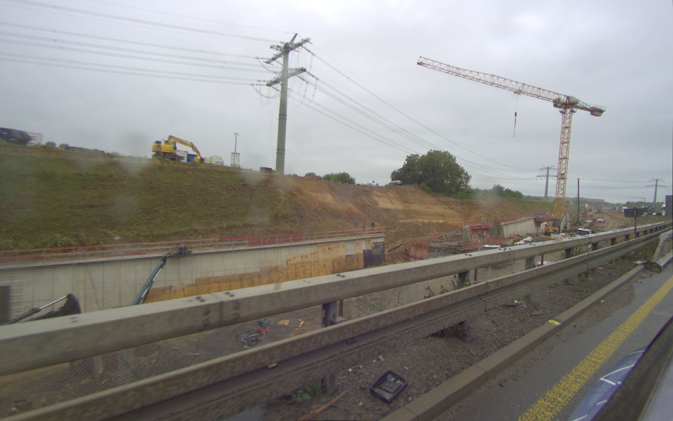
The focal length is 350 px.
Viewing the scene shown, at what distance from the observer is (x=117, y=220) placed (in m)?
37.6

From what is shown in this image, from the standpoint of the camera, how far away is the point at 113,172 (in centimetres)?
4344

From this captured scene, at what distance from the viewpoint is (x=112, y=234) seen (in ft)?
117

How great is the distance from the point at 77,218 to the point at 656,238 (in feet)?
145

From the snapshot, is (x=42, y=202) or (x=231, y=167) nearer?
(x=42, y=202)

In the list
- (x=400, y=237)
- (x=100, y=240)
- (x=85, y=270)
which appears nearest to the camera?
(x=85, y=270)

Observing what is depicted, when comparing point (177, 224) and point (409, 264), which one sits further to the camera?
point (409, 264)

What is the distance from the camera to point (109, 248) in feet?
113

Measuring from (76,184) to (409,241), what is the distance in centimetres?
5769

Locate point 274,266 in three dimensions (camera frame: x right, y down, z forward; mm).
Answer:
(-6961, 7061, 42587)

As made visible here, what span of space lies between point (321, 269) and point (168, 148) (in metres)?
30.9

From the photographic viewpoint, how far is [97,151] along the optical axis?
49.1m

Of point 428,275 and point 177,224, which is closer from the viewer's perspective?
point 177,224

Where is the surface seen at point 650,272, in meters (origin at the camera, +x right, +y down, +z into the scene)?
(7.39, 1.46, 8.08)

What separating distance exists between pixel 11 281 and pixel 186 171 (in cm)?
2519

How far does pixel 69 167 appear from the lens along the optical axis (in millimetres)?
41071

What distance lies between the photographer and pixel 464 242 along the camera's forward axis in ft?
217

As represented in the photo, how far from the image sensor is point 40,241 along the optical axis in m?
31.6

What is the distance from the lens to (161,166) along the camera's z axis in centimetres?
4858

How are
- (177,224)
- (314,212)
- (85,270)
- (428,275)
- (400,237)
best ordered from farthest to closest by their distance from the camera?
(400,237)
(314,212)
(428,275)
(177,224)
(85,270)

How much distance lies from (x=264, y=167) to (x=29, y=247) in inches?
1510

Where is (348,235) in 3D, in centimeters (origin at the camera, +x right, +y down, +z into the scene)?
(255, 431, 5379)

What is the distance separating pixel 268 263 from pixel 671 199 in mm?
41467
